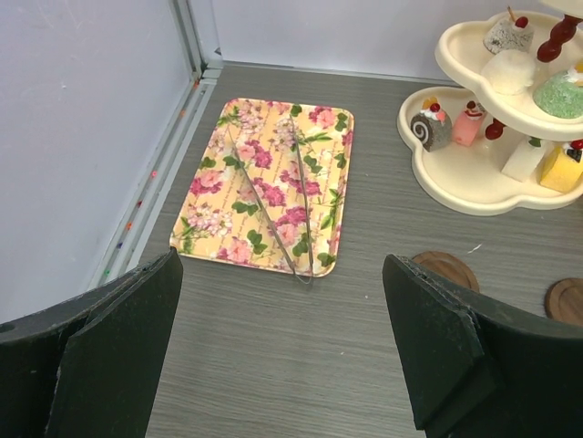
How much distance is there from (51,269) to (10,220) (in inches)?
3.28

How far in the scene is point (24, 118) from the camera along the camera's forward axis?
1.178 ft

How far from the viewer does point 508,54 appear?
15.99 inches

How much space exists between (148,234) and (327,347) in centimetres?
28.0

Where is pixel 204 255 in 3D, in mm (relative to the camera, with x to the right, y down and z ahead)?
(-111, 44, 453)

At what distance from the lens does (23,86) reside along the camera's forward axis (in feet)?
1.16

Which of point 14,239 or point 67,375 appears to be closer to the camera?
point 67,375

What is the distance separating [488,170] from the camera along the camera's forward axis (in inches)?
20.40

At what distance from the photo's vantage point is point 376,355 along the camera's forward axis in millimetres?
390

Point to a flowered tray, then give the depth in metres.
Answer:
(269, 187), 0.507 metres

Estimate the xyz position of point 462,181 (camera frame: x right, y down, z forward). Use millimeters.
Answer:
(243, -57, 508)

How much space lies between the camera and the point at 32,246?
38.8 cm

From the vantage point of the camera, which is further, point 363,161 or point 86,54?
point 363,161

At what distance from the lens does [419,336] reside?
0.11m

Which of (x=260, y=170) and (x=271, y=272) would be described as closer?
(x=271, y=272)

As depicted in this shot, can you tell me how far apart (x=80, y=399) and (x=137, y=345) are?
2.9 centimetres

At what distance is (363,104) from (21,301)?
54.8 centimetres

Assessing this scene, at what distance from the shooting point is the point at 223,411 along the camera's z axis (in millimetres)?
364
